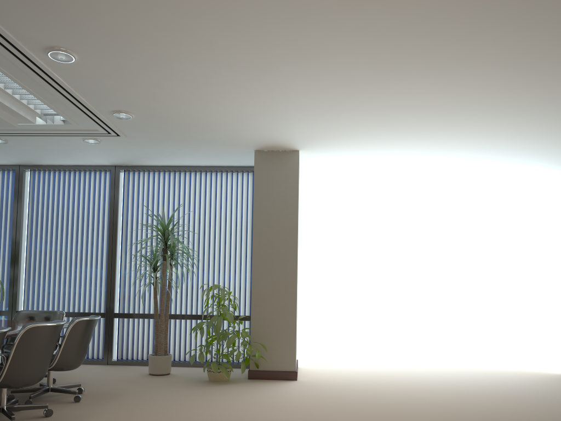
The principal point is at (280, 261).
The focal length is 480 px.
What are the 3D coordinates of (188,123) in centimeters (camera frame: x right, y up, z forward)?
(-105, 158, 551)

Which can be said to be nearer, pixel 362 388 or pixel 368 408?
pixel 368 408

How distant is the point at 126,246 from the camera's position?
24.7 ft

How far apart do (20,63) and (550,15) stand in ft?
13.4

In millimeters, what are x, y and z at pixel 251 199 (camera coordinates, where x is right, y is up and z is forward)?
(-441, 952, 7406)

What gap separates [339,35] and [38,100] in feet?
10.9

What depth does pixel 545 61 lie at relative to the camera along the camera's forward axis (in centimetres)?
390

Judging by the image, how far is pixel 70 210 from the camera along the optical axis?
24.8 feet

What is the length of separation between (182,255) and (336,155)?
260cm

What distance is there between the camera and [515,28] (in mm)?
3421

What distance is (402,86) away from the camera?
442 centimetres

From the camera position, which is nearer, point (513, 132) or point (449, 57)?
point (449, 57)

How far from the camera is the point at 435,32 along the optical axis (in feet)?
11.4

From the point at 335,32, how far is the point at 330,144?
107 inches

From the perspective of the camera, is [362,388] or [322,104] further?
[362,388]

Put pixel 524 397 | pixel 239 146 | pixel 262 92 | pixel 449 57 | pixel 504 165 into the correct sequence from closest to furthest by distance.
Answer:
pixel 449 57 → pixel 262 92 → pixel 524 397 → pixel 239 146 → pixel 504 165

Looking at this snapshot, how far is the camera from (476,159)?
6.77 m

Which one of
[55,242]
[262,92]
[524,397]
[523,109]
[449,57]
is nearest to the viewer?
[449,57]

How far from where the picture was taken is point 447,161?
6.88 m

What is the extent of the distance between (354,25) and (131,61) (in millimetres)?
1860

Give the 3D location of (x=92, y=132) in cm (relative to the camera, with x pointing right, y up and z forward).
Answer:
(-227, 156, 583)

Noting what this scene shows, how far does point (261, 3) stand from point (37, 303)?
615cm

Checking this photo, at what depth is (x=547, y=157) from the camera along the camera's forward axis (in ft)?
21.6
